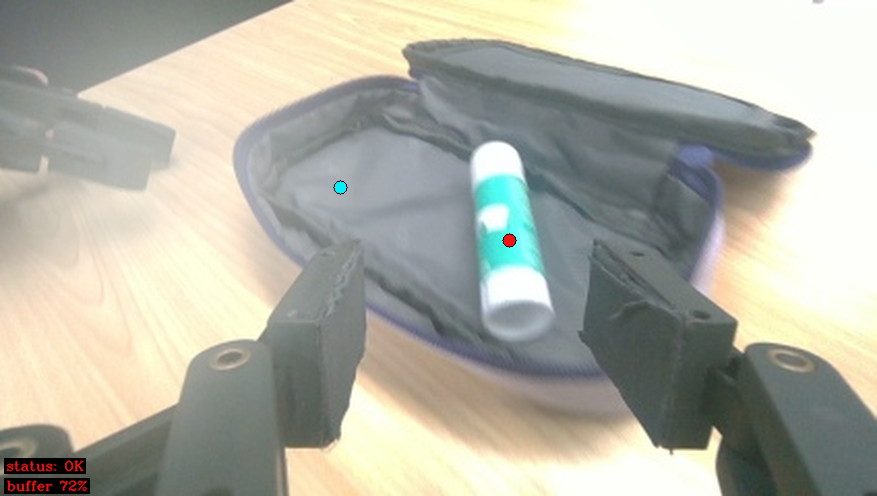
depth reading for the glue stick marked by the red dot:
17 cm
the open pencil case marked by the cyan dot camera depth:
24 cm
